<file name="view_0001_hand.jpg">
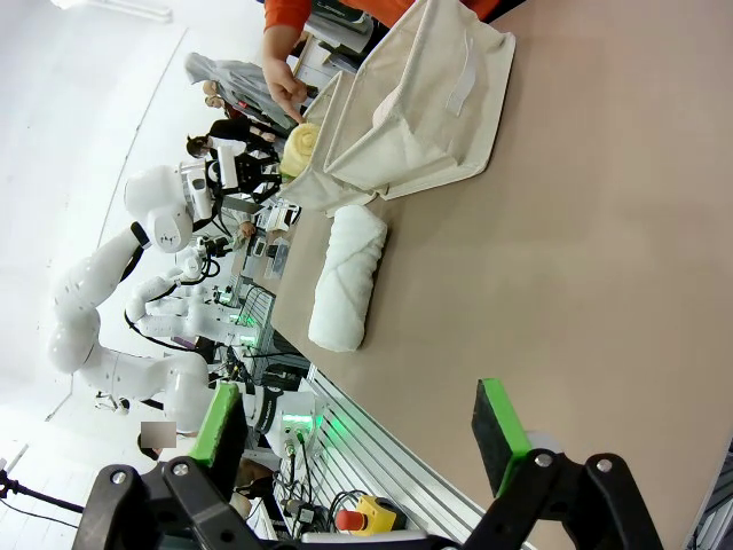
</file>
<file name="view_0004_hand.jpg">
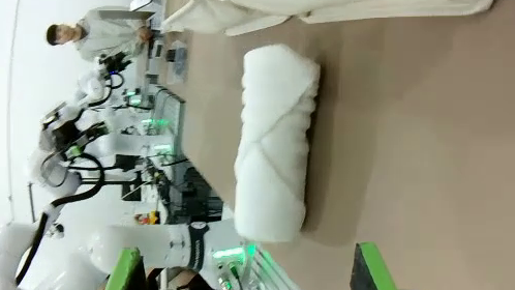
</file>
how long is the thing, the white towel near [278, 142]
215 mm

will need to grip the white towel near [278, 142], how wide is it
76 mm

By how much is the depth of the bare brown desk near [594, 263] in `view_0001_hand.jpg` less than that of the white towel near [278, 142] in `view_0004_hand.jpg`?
97 mm

